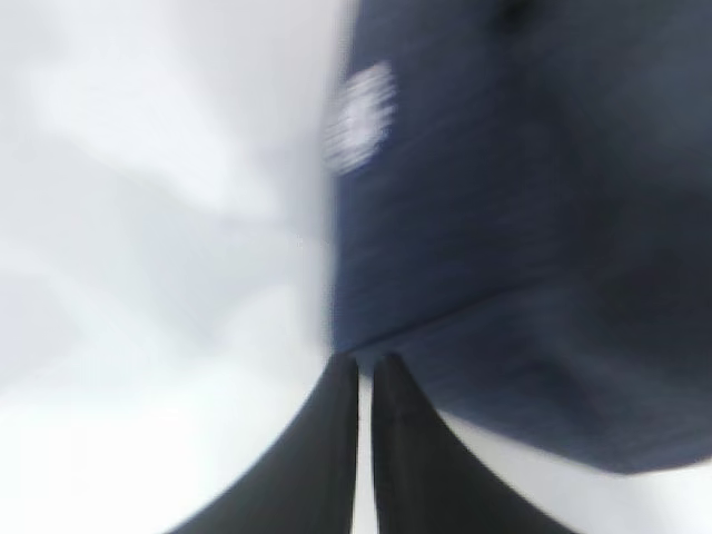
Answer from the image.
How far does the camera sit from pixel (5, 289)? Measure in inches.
Roughly 7.9 in.

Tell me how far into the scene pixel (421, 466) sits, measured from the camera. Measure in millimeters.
Looks like 75 mm.

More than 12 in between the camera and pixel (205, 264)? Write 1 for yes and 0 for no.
0

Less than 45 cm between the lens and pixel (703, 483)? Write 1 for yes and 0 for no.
1

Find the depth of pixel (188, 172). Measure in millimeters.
Estimated at 226 mm.

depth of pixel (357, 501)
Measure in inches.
Estimated at 8.1 in.

